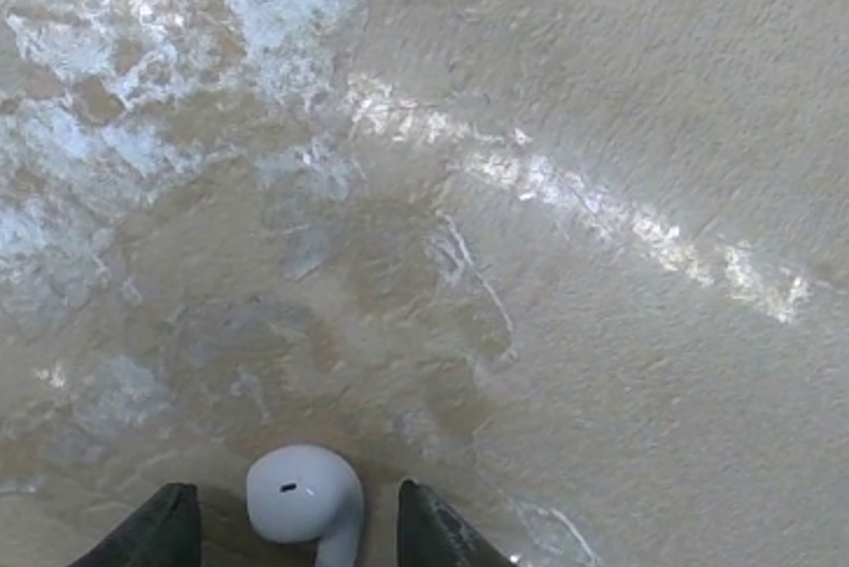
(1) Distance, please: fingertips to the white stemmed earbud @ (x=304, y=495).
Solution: 0.006 m
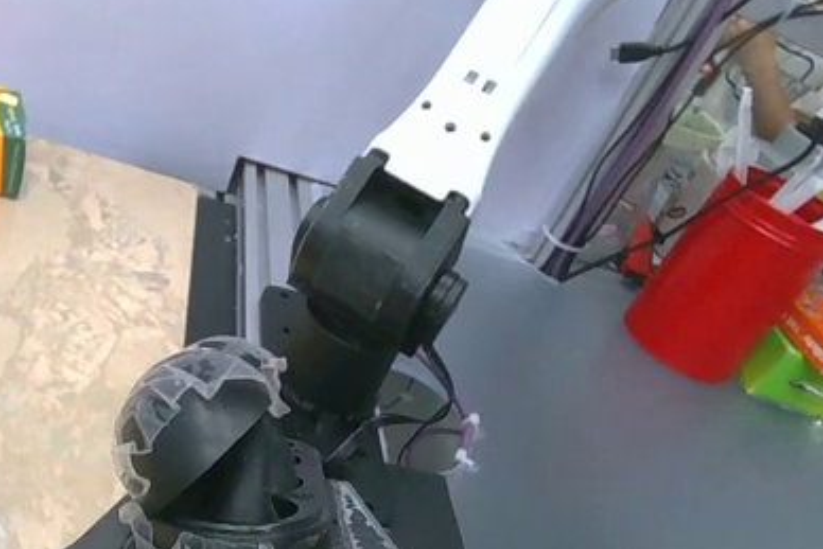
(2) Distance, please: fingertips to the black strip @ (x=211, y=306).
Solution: 0.421 m
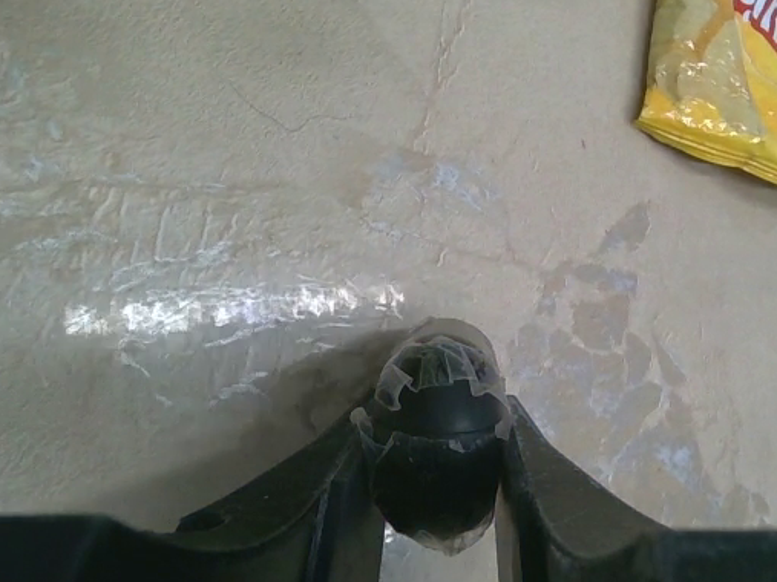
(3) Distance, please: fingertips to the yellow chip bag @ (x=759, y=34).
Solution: 0.242 m
